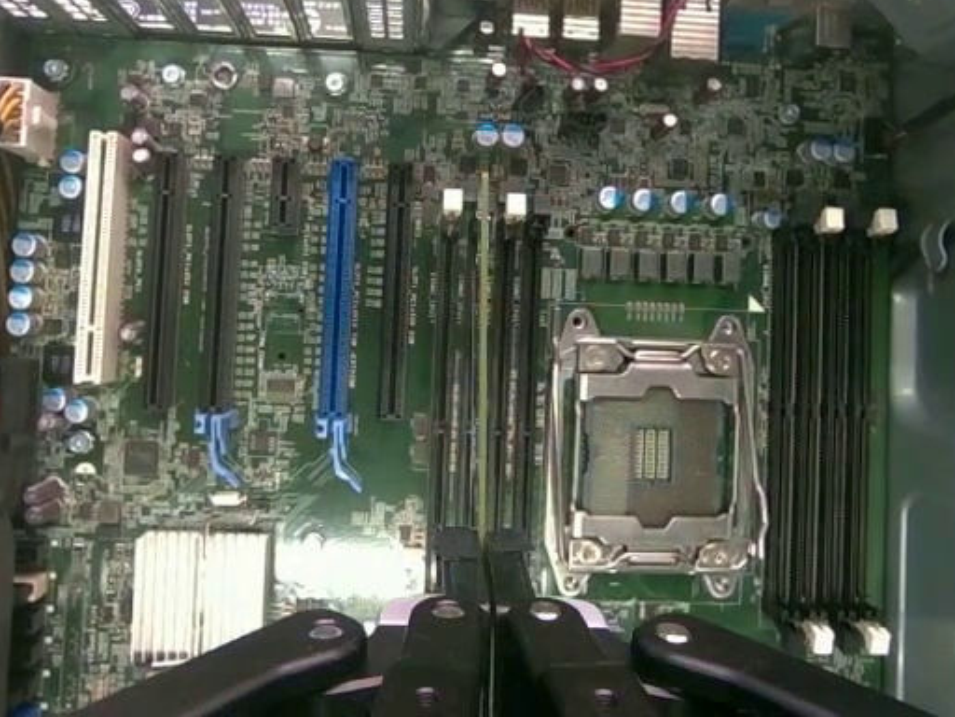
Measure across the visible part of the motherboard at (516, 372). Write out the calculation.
Actual size ≈ 30.3 cm
Opposite edges: (43, 374), (881, 372)
Apparent size = √((881 − 43)² + (374 − 372)²) = 838 px
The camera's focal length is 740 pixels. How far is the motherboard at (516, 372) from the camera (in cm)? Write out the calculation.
Depth = focal length × actual size ÷ apparent size = 740 × 30.3 ÷ 838 = 26.8 cm
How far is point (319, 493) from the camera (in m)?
0.259
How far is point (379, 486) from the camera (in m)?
0.260
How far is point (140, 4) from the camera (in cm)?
23.7
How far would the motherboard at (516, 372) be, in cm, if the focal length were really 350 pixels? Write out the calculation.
Depth = focal length × actual size ÷ apparent size = 350 × 30.3 ÷ 838 = 12.7 cm
